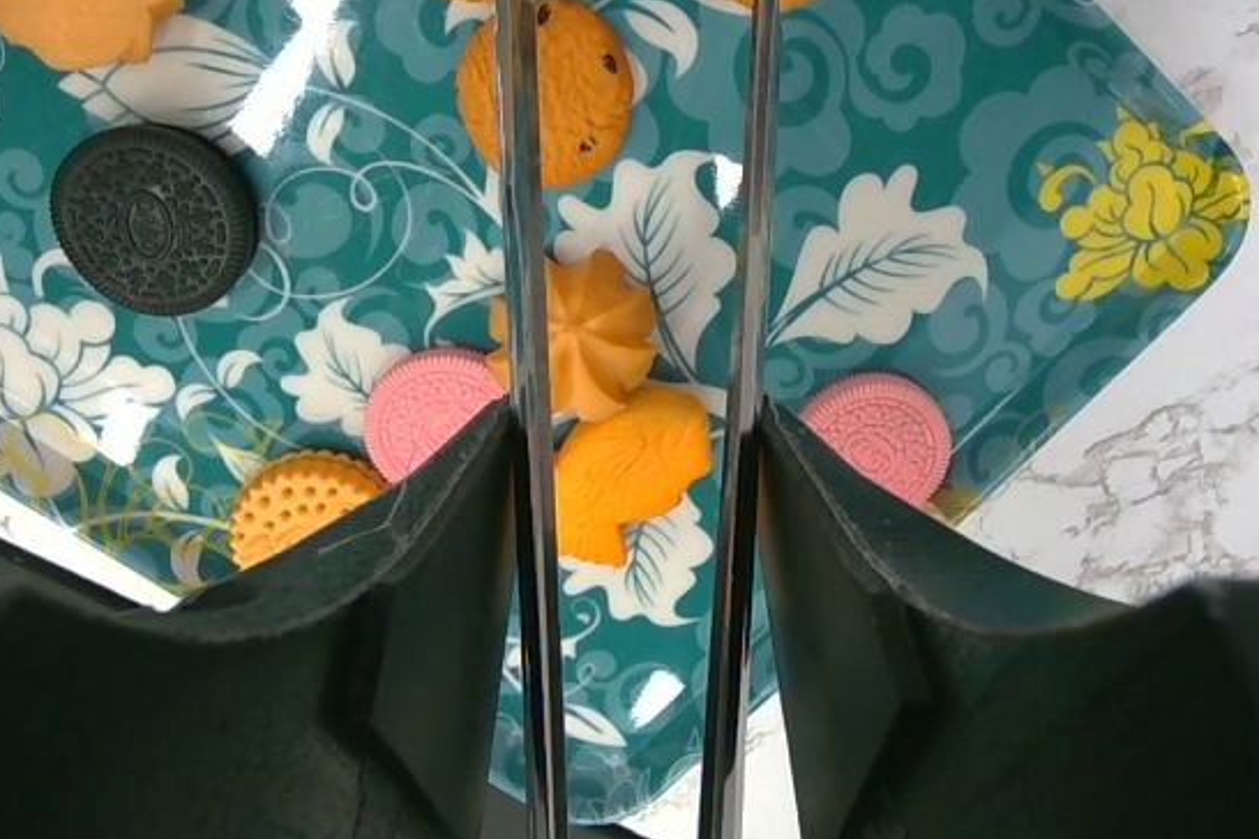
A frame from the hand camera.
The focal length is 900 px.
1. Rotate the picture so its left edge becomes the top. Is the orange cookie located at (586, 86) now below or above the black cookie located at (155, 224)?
below
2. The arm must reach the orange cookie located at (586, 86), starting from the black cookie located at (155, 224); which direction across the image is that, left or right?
right
